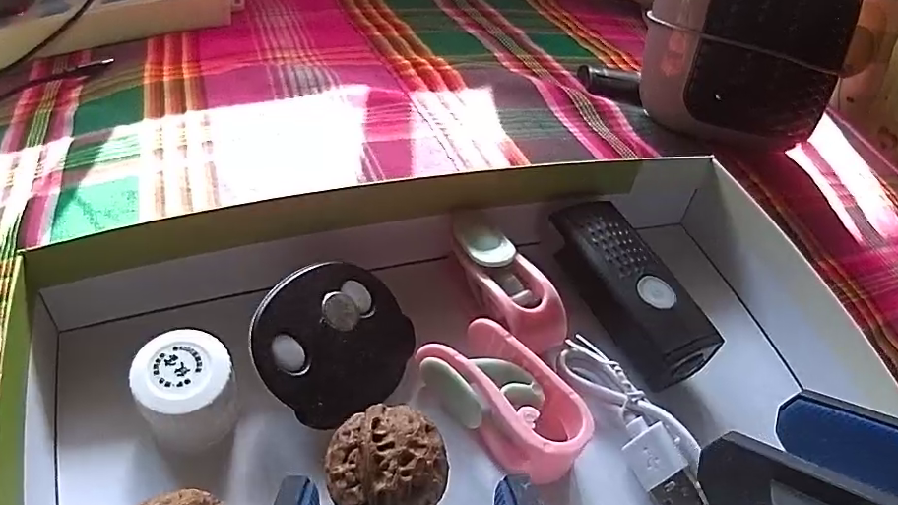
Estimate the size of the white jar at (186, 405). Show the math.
Actual span ≈ 3.2 cm
Edges: (172, 330), (196, 452)
Span in the image = √((196 − 172)² + (452 − 330)²) = 124 px
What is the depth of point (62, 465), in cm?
14.2
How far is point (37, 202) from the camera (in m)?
0.209
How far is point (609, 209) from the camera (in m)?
0.196
